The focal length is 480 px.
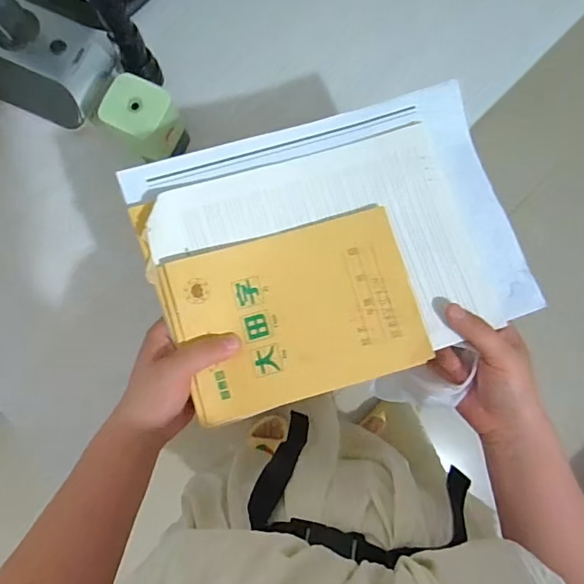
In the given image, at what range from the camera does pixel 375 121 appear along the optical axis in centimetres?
41.6

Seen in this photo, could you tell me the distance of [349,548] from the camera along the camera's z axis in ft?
1.16

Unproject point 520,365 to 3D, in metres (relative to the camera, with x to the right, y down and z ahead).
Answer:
(0.179, 0.058, 0.380)

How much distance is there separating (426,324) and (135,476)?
256 mm

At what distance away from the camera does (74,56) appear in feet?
1.97

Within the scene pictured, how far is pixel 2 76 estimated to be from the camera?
24.07 inches

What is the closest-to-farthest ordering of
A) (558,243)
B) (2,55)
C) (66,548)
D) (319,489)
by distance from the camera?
(66,548), (319,489), (2,55), (558,243)

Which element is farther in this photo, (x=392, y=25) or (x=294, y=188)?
(x=392, y=25)

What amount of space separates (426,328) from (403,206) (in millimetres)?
104

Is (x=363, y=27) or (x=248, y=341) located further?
(x=363, y=27)

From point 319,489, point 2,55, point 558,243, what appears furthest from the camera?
point 558,243

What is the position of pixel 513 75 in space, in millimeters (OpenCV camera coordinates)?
(285, -279, 621)

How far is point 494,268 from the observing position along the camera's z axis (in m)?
0.40

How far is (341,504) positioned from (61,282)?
1.381ft

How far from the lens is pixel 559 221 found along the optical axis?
1.87 m

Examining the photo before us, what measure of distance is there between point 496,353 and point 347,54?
0.45 metres

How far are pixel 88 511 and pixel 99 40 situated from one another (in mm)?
548

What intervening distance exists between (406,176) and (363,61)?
0.30 metres

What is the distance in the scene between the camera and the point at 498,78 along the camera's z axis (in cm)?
62.1

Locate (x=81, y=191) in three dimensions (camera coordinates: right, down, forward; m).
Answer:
(-0.265, -0.126, 0.607)

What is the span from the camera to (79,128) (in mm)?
616

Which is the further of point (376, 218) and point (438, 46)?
point (438, 46)

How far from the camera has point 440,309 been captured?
0.40 m
